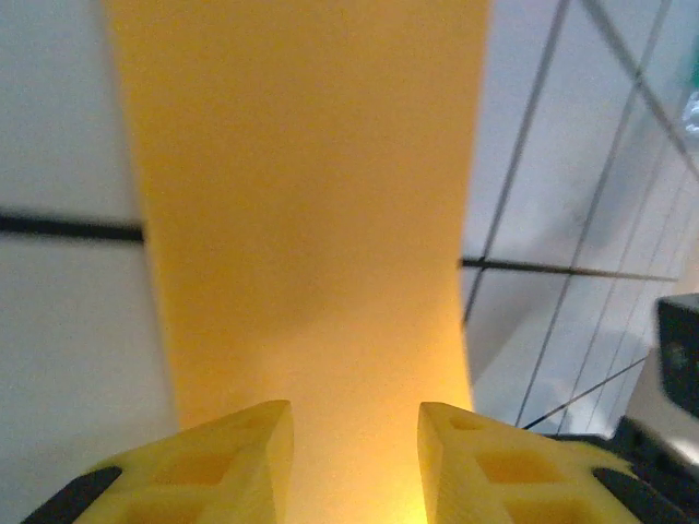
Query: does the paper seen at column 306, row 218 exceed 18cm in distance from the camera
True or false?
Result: false
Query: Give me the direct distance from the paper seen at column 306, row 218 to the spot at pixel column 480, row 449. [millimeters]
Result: 57
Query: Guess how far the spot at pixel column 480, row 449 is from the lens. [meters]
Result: 0.070
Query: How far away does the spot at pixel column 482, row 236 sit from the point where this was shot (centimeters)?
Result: 15.3
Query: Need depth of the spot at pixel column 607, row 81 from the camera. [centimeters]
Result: 18.8
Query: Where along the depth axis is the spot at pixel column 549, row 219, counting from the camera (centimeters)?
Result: 19.0
